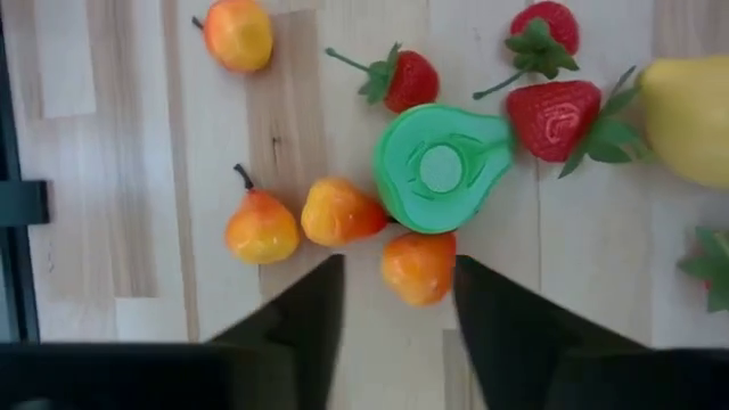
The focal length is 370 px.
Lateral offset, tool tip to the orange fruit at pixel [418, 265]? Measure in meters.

right 0.011

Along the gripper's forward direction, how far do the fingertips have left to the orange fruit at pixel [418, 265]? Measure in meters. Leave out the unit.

0.035

